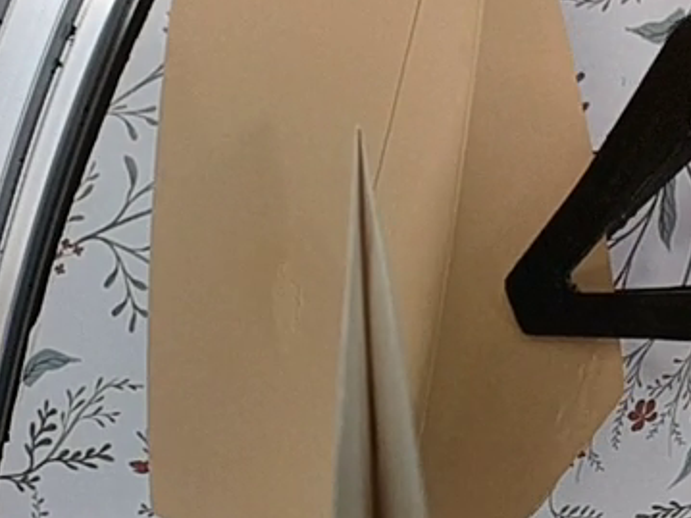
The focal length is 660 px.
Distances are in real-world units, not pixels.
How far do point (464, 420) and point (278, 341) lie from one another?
57 millimetres

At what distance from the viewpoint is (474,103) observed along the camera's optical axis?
16.1 centimetres

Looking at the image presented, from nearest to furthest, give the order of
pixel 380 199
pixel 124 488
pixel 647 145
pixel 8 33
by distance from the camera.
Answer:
pixel 647 145
pixel 380 199
pixel 8 33
pixel 124 488

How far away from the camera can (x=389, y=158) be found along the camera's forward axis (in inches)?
6.65

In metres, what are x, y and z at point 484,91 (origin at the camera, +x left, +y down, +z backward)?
(-0.035, -0.042, -0.160)

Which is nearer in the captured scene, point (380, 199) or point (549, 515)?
point (380, 199)

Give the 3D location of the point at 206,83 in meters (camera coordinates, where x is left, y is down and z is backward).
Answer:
(0.041, -0.053, -0.190)

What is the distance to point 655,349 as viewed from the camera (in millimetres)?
244

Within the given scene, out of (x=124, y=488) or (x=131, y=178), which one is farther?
(x=124, y=488)

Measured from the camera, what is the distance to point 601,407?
0.144 meters

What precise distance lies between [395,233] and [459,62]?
4.7 centimetres

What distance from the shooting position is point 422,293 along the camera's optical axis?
0.550ft

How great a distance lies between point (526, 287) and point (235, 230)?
8.5cm

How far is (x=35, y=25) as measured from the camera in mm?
212

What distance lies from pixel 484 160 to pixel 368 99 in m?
0.035

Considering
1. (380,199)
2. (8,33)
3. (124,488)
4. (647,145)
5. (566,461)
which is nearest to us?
(647,145)

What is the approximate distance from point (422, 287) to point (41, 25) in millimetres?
166

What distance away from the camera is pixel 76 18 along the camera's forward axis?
0.699ft

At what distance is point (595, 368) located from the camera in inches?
5.69

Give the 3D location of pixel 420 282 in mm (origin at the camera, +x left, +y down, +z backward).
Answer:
(-19, 6, -168)

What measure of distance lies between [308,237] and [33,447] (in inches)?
6.29

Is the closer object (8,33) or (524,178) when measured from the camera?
(524,178)

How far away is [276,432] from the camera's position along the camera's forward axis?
0.188m
